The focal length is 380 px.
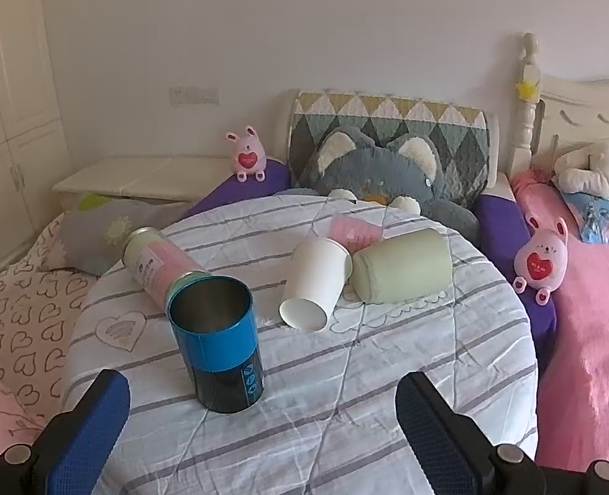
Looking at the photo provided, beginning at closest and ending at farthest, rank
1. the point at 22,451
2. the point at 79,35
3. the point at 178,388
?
1. the point at 22,451
2. the point at 178,388
3. the point at 79,35

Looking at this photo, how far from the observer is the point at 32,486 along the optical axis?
5.3 centimetres

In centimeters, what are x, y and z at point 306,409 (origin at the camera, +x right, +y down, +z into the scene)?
(0.4, 14.1, 31.7)

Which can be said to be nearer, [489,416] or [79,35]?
[489,416]

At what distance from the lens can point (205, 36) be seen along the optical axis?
1.372 meters

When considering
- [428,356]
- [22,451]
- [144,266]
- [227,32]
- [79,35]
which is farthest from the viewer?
[79,35]

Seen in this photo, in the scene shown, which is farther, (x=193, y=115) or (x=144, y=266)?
(x=193, y=115)

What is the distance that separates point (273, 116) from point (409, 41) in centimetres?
61.3

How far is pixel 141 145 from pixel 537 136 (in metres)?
1.740

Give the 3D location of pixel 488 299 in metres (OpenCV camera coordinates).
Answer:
(0.234, 0.061, 0.445)

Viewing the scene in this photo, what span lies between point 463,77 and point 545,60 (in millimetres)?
330

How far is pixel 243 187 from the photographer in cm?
110.0

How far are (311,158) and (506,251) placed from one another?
69.8 centimetres

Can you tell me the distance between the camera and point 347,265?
0.434 m

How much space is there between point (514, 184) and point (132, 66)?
167.6cm

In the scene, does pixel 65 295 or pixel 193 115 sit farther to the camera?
pixel 193 115

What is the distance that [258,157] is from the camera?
114.4 centimetres

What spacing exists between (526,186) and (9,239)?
2.365 metres

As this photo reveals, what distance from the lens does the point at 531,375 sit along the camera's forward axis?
34.6cm

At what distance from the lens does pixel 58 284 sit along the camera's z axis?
116.5 centimetres

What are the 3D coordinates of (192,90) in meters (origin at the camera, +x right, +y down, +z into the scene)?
(-0.467, -0.688, 1.519)

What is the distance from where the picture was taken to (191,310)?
28.8cm

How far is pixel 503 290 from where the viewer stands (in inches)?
18.19
